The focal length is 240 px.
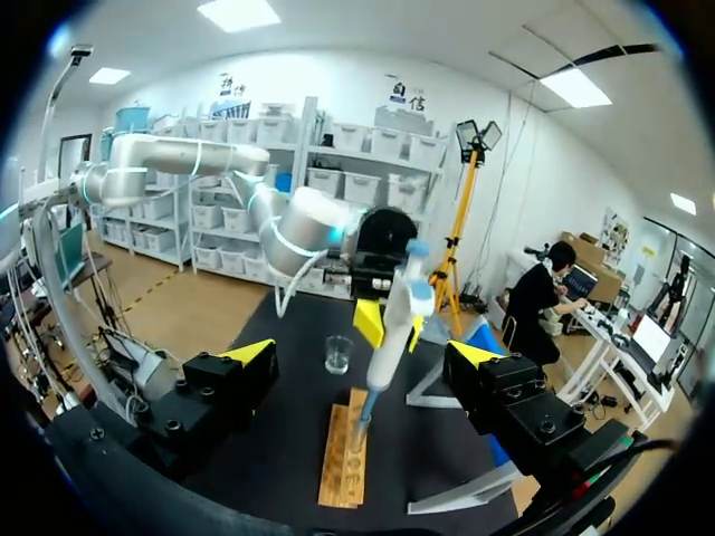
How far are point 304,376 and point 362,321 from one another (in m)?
0.425

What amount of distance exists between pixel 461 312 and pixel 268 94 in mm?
3223

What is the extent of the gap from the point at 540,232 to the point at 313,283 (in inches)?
111.23

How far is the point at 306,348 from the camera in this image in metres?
0.619

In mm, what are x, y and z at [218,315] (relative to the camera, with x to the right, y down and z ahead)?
(-1207, 460, 1679)

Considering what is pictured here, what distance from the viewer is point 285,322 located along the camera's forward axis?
0.708 m

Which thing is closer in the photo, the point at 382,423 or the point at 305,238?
the point at 305,238

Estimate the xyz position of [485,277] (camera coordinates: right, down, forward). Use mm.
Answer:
(1518, 207, 2624)

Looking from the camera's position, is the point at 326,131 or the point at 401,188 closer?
the point at 401,188

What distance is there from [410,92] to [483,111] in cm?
83.5

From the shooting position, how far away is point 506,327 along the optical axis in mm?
1403

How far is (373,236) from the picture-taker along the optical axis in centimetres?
27.3

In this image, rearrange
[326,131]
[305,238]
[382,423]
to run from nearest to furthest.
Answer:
[305,238] → [382,423] → [326,131]

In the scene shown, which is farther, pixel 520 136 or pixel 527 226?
pixel 527 226

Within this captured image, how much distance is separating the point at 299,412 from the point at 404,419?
0.237m

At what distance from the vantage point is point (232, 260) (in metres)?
2.044

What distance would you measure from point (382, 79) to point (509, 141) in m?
1.561

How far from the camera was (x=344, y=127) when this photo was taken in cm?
170.4

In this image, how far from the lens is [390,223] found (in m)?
0.265

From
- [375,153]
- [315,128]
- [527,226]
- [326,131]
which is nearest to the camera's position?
[375,153]

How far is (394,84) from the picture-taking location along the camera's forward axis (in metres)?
1.905

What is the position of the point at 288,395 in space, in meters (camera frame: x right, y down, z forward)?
(-0.169, 0.312, 0.461)

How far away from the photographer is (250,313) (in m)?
1.826
